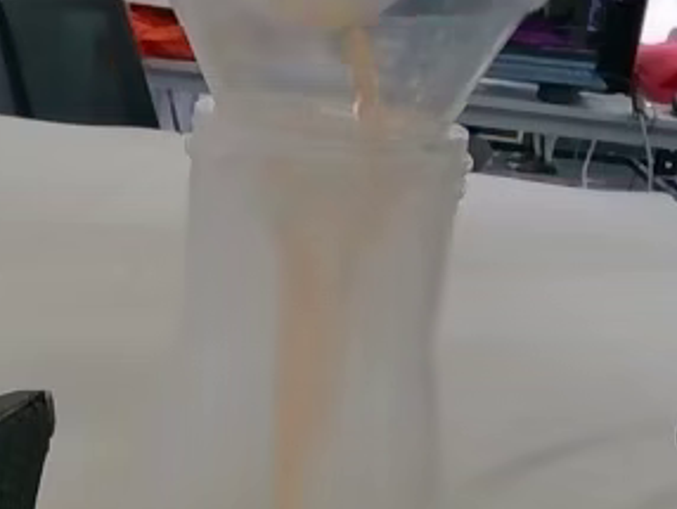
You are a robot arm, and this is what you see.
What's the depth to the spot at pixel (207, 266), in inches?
approx. 5.3 inches
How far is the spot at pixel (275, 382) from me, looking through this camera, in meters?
approx. 0.137 meters
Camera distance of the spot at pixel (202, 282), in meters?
approx. 0.137 meters
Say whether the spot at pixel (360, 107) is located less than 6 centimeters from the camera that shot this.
no
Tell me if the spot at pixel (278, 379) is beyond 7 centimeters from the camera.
yes
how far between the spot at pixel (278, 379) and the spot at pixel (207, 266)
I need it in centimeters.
approx. 2.0 centimeters
